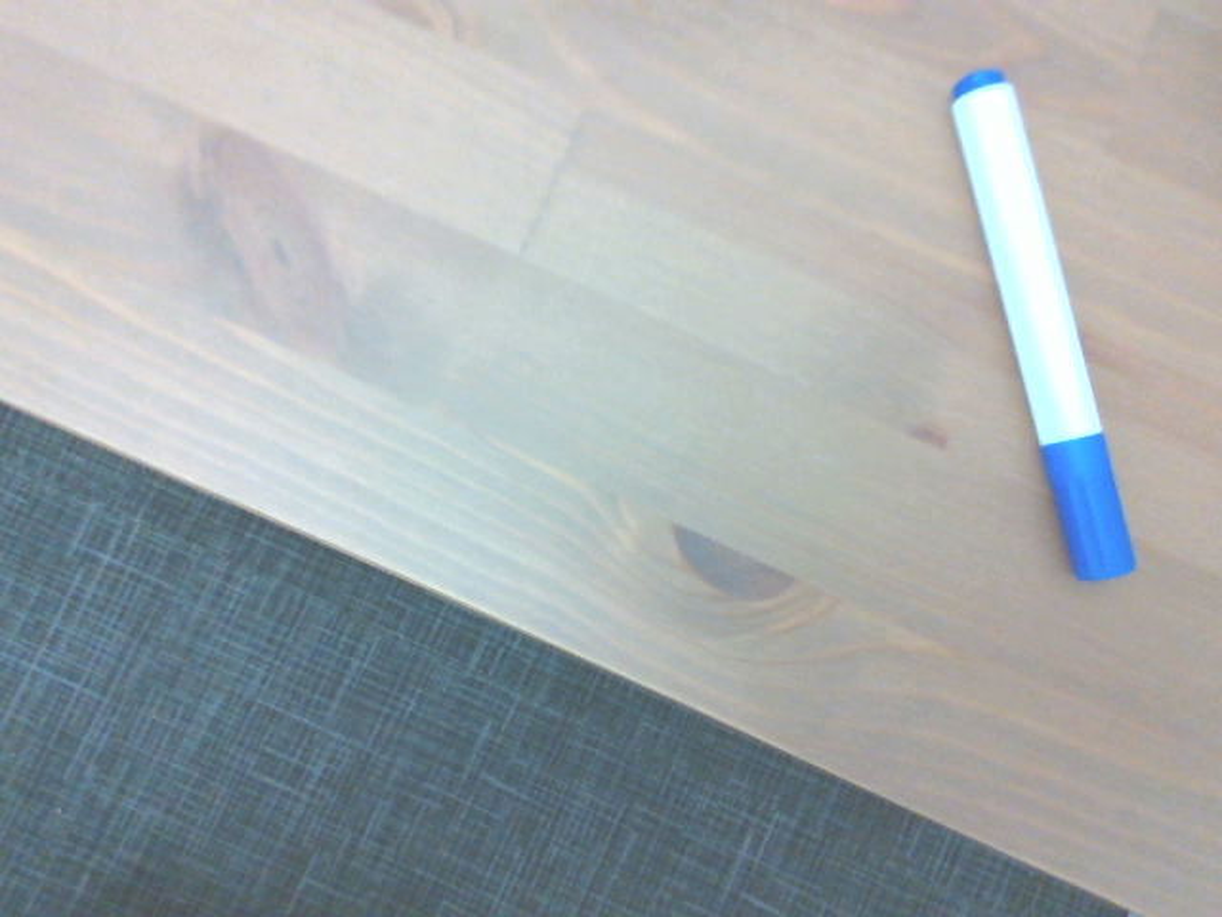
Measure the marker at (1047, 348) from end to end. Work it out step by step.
Real span ≈ 12.9 cm
Edges: (976, 74), (1108, 578)
Apparent span = √((1108 - 976)² + (578 - 74)²) = 521 px
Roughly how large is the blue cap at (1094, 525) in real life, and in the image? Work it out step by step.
Real span ≈ 3.4 cm
Edges: (1072, 440), (1108, 577)
Apparent span = √((1108 - 1072)² + (577 - 440)²) = 142 px
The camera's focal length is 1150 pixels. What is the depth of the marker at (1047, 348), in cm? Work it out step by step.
Depth = focal length · real span / apparent span = 1150 · 12.9 / 521 = 28.5 cm
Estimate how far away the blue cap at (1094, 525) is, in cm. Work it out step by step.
Depth = focal length · real span / apparent span = 1150 · 3.4 / 142 = 27.5 cm
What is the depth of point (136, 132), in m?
0.291
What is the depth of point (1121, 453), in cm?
30.0
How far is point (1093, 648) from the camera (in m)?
0.296
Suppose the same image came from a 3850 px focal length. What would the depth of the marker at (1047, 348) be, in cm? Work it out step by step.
Depth = focal length · real span / apparent span = 3850 · 12.9 / 521 = 95.3 cm
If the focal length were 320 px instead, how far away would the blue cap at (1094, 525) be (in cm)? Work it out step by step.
Depth = focal length · real span / apparent span = 320 · 3.4 / 142 = 7.7 cm
